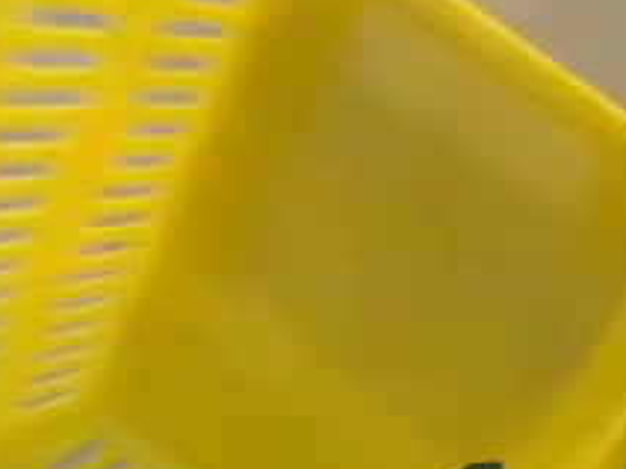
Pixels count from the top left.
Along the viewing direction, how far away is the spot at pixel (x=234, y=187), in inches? 8.2 in
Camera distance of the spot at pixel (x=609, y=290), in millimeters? 171 mm
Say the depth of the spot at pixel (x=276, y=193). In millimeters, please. 203 mm
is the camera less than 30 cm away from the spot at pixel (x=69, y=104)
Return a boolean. True
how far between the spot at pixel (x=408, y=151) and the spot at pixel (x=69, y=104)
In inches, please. 2.3 in
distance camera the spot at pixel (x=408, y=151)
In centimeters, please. 18.6 cm
